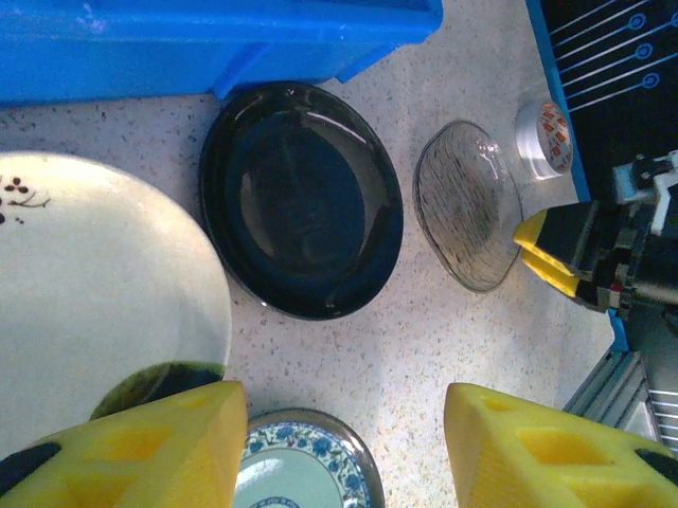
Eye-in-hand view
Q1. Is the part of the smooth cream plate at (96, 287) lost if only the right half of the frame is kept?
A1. Yes

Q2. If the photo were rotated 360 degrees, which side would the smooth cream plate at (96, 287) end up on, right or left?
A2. Left

